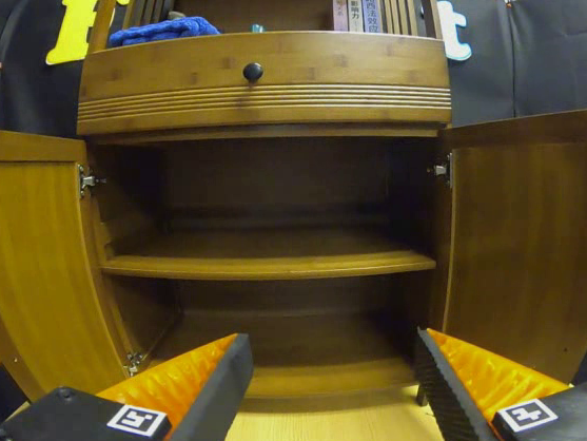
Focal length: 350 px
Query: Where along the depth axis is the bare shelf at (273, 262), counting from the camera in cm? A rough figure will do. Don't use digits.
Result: fifty-four centimetres
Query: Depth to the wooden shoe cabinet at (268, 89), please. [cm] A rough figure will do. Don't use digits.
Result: forty-two centimetres
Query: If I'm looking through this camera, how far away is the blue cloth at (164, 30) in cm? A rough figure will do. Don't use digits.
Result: forty-four centimetres
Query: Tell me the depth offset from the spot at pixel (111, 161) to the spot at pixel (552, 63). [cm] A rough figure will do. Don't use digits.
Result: twenty-eight centimetres
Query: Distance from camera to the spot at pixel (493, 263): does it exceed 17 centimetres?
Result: yes
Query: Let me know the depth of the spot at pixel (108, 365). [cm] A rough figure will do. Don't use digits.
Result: forty-four centimetres
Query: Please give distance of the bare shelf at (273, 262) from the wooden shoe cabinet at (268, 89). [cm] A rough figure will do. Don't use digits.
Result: thirty centimetres
